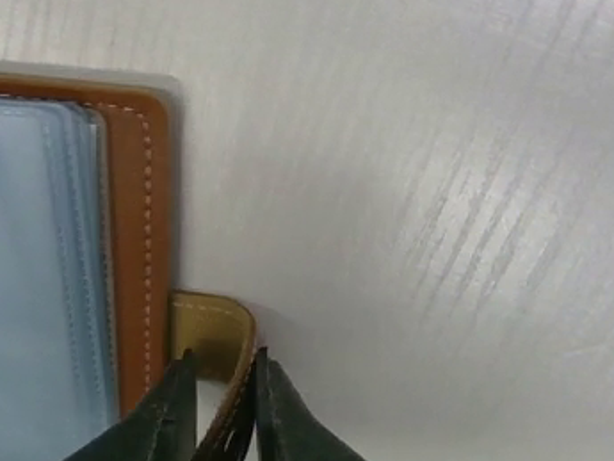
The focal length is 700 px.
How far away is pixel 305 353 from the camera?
0.488 feet

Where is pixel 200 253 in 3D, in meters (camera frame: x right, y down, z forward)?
(-0.022, 0.005, 0.140)

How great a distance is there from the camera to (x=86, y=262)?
0.127m

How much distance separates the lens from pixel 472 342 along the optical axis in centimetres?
14.6

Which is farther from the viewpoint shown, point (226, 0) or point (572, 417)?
point (572, 417)

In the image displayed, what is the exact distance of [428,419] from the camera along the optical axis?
0.155 metres

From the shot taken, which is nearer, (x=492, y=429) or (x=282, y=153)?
(x=282, y=153)

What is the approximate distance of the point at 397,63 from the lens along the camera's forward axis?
4.89 inches

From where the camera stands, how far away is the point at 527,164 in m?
0.131

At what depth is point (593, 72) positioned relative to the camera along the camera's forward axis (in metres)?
0.124

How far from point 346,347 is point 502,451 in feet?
0.147

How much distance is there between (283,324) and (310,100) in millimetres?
47

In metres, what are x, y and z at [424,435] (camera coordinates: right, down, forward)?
(0.026, 0.046, 0.157)

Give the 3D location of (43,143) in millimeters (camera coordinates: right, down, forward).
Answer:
(-45, -15, 117)

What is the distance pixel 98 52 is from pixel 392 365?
86 mm

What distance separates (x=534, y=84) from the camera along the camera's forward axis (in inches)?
4.92

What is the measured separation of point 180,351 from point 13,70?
0.208 feet

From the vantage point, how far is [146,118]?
12.4 centimetres

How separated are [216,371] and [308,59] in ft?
0.217

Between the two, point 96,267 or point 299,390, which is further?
point 299,390

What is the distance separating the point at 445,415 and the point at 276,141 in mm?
72
